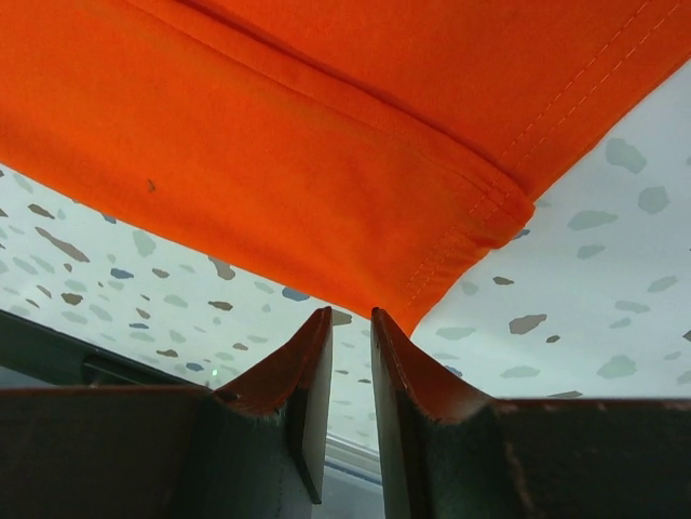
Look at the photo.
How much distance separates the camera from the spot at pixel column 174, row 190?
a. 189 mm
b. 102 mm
a

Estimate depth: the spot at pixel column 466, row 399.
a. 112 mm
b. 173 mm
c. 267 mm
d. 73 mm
d

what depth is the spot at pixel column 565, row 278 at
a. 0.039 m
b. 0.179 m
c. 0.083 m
b

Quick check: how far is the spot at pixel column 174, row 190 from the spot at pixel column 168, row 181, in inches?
0.2 in

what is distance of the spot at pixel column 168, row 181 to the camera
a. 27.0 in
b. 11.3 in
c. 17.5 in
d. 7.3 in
d

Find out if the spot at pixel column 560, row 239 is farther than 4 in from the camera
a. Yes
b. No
a

